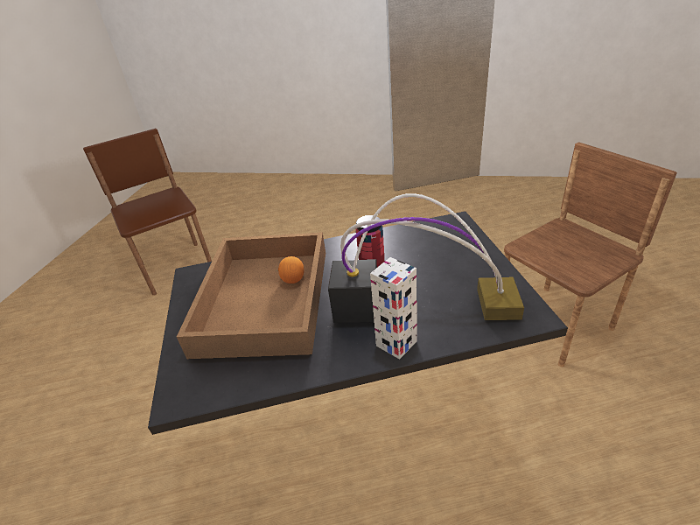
* **farther one between the spot at pixel (650, 220) and the box @ (395, 306):** spot at pixel (650, 220)
* **spatial distance the spot at pixel (346, 316) to the box @ (395, 306) (m):** 0.21
* **the spot at pixel (227, 493) depth estimate (m):** 1.72
* **distance from the spot at pixel (227, 493) to the spot at pixel (54, 477) (m):** 0.76
